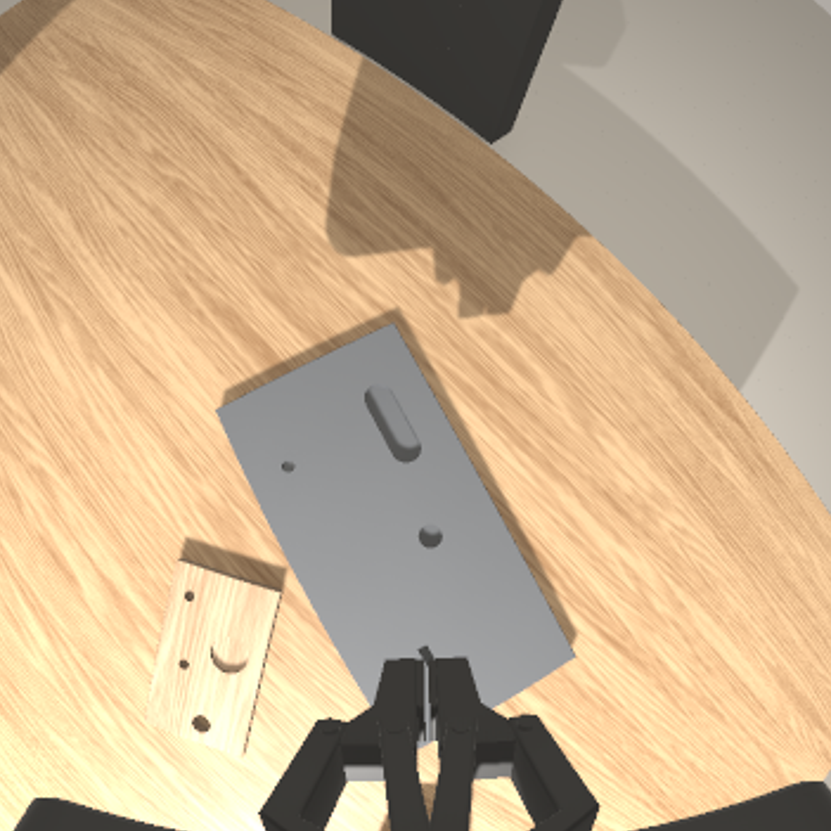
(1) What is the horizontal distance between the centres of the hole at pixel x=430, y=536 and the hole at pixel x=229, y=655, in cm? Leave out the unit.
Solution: 11.7
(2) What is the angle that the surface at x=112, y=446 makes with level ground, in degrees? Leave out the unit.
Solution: 0
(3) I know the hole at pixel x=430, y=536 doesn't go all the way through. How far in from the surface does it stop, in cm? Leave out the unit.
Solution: 0.6
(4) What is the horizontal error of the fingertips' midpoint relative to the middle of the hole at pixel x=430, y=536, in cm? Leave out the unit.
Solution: 4.3
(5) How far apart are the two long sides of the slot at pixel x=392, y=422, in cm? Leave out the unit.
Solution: 1.5
